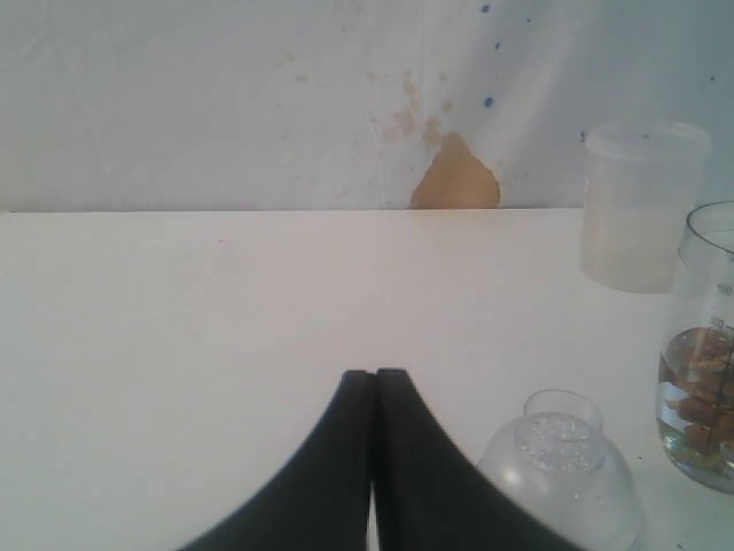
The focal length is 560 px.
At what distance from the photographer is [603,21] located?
590 mm

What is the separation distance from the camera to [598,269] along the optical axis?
534mm

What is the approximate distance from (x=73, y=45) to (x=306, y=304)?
0.415m

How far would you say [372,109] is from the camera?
25.89 inches

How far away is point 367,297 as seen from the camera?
53.0 centimetres

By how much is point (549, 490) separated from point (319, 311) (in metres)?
0.276

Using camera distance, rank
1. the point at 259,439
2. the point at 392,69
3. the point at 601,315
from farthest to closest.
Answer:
the point at 392,69, the point at 601,315, the point at 259,439

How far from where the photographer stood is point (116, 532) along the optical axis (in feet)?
1.045

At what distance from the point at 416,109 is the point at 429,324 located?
28.2cm

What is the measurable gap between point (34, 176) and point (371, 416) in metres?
0.779

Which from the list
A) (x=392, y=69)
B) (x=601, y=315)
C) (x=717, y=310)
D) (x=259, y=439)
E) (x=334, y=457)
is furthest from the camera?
(x=392, y=69)

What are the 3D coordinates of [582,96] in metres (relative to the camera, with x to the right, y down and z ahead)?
(0.241, -0.170, 0.632)

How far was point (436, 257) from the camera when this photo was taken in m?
0.597

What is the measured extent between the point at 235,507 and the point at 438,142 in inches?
18.44

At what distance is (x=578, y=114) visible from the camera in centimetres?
64.2

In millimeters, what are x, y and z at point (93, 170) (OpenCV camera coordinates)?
(-346, -101, 725)

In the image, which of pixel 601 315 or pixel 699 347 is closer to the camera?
pixel 699 347

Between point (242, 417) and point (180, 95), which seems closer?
point (242, 417)

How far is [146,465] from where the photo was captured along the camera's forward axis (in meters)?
0.361

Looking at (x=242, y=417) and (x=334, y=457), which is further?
(x=242, y=417)

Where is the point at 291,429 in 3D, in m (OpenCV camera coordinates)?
(-0.049, 0.121, 0.382)

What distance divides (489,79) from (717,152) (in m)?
0.275

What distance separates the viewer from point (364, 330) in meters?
0.482
